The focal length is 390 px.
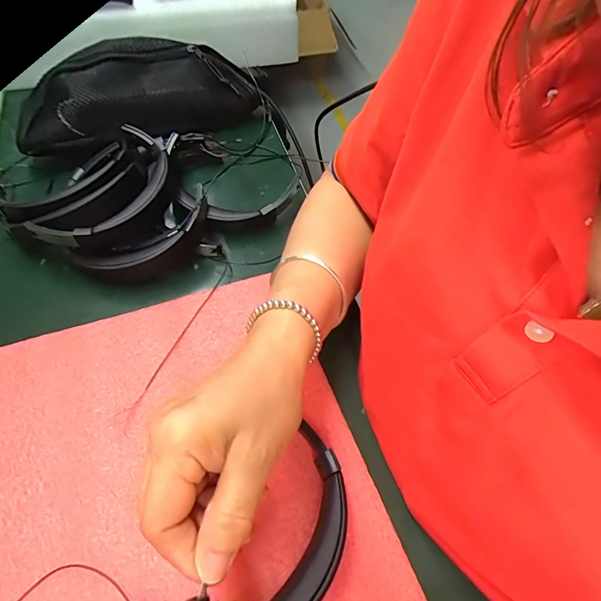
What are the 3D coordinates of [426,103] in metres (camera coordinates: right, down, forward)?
(0.071, -0.111, 0.221)

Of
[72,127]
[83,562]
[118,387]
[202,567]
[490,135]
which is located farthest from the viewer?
[72,127]

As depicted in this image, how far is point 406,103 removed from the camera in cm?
23.3

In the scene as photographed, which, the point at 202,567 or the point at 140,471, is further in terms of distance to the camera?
the point at 140,471

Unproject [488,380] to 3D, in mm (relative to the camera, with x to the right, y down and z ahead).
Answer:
(96, 41, 200)

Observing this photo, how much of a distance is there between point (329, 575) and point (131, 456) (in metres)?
0.155

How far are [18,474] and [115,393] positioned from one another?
77mm

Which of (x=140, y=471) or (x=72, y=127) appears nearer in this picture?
(x=140, y=471)

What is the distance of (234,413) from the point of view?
17.9cm

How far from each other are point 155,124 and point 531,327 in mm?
441

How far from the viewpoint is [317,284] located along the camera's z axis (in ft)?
0.851

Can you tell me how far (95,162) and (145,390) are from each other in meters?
0.241

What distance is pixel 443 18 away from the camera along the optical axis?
0.662 ft

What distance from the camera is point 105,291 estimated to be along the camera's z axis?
353 mm

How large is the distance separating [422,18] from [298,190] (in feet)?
0.756

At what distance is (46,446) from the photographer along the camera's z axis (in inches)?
11.00

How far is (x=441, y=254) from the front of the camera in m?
0.219

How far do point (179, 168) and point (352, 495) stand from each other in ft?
1.246

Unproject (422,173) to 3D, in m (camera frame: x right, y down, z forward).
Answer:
(0.072, -0.075, 0.231)

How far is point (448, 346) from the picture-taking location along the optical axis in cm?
21.9

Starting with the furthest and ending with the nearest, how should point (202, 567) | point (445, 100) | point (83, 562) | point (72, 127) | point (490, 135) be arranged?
point (72, 127) → point (83, 562) → point (445, 100) → point (490, 135) → point (202, 567)

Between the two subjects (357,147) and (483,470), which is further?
(357,147)

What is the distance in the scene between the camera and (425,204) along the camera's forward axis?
0.227 m
